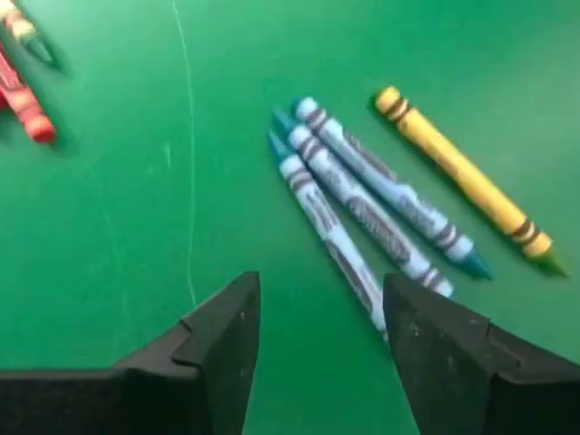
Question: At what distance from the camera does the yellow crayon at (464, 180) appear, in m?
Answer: ~0.137 m

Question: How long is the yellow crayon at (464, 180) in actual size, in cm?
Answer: ~9.3 cm

